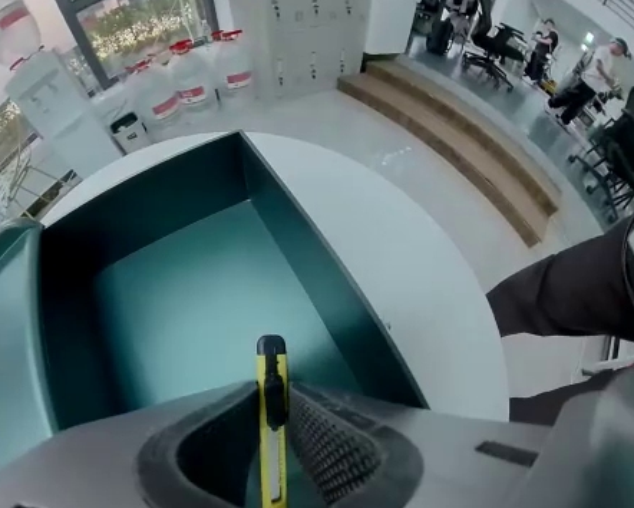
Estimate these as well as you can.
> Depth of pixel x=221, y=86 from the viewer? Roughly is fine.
1.3 m.
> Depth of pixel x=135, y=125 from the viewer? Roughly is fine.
1.0 m.
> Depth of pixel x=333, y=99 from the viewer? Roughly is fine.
1.7 m.
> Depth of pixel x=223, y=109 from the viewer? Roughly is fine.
1.5 m.
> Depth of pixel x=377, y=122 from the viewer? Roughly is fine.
1.6 m.
